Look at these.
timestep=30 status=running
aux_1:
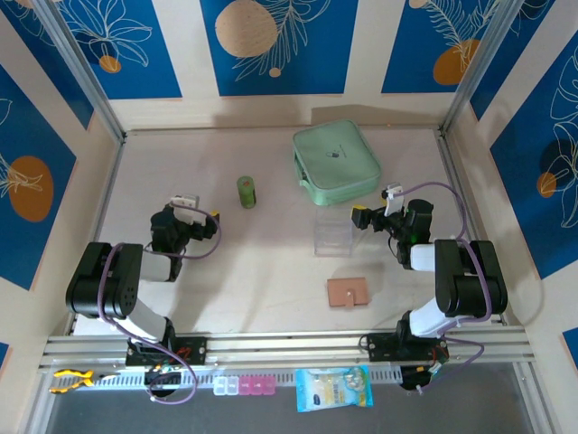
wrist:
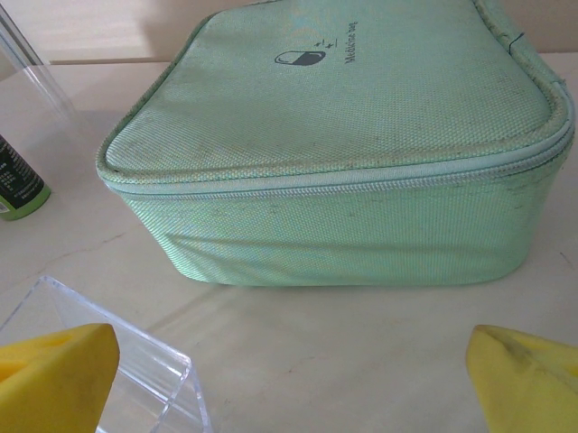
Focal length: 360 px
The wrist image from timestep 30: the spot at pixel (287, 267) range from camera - 7 inches
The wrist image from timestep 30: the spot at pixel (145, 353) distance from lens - 8 inches
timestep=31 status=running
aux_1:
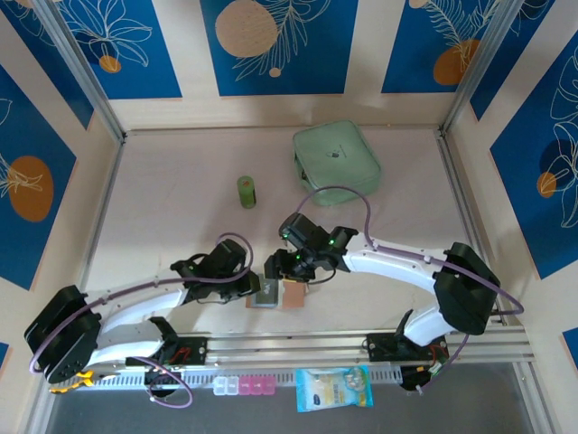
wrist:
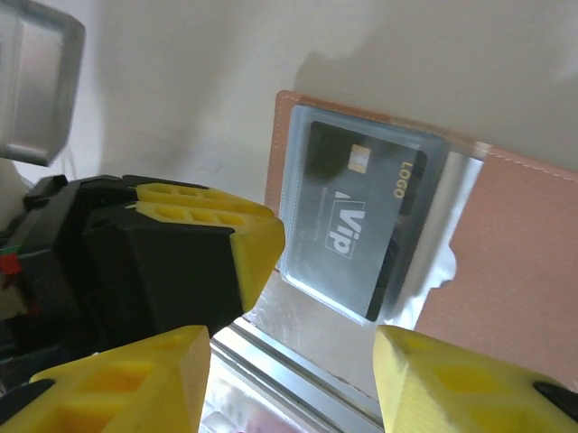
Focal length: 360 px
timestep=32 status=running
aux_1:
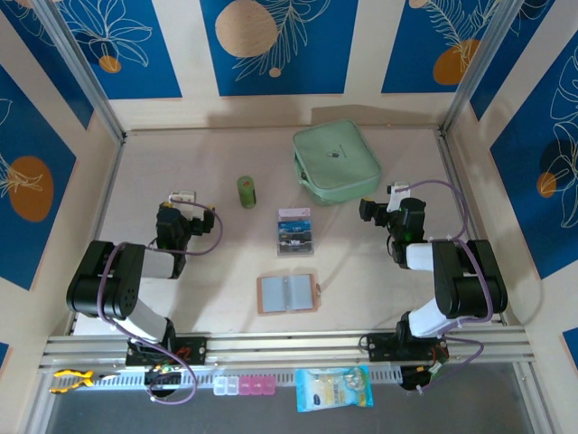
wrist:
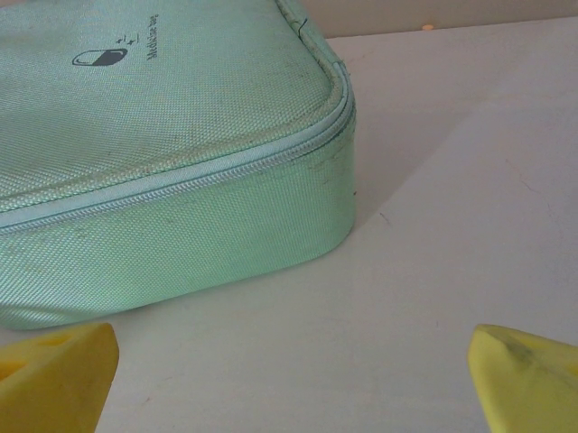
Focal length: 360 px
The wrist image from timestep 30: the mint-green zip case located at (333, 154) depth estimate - 6 inches
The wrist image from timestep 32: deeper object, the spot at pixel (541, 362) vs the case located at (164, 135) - the case located at (164, 135)
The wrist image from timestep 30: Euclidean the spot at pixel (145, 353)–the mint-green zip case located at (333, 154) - 6 inches
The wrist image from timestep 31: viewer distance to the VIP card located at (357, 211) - 6 inches
